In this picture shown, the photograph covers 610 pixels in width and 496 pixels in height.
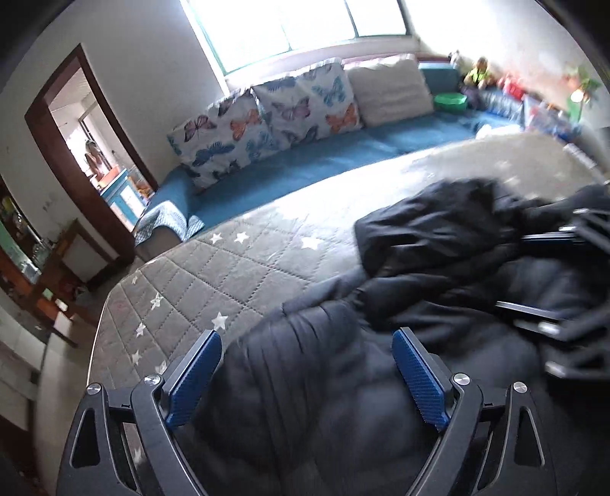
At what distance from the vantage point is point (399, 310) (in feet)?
0.45

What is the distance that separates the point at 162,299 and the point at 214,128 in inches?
48.67

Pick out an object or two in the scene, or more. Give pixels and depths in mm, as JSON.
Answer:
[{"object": "mattress", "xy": [236, 263], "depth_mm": 270}, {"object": "sofa", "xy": [343, 153], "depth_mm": 1087}]

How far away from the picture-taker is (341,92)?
1.12 m

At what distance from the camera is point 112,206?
1808 mm

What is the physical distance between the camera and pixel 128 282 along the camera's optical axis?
0.33 meters

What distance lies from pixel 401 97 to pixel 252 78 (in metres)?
1.24

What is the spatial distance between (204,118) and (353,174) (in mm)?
1231

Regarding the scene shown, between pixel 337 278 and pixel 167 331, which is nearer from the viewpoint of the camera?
pixel 337 278

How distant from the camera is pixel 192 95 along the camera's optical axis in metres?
1.10

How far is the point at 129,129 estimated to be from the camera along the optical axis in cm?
106.6

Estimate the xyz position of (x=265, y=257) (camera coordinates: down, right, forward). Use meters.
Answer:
(-0.005, -0.044, 0.262)

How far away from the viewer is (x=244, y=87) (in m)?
1.08

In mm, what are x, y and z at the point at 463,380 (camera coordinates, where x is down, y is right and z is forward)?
(43, 58, 62)

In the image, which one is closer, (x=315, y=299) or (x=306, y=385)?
(x=306, y=385)

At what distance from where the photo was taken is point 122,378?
7.81 inches

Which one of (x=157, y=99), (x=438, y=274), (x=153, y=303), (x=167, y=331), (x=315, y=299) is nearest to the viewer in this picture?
(x=438, y=274)

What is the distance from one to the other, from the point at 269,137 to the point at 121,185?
2095 mm
